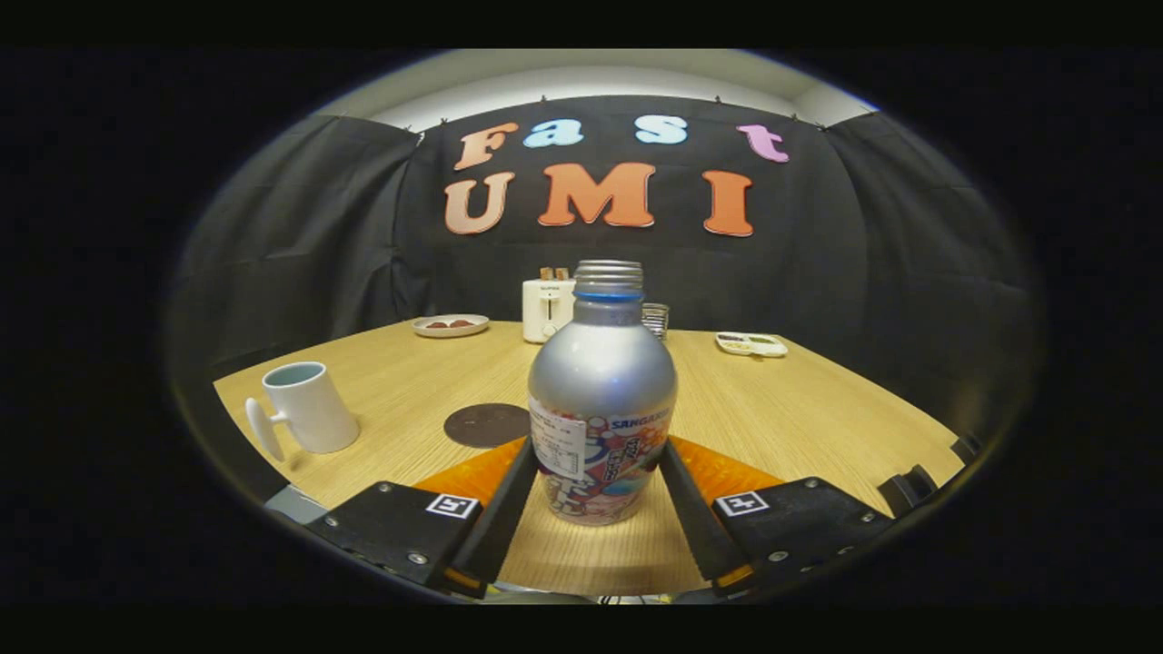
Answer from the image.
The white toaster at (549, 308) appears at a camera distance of 69.3 cm.
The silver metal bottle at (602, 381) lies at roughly 10.7 cm from the camera.
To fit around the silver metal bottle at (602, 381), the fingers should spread 6.3 cm.
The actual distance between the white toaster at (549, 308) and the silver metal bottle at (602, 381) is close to 60.1 cm.
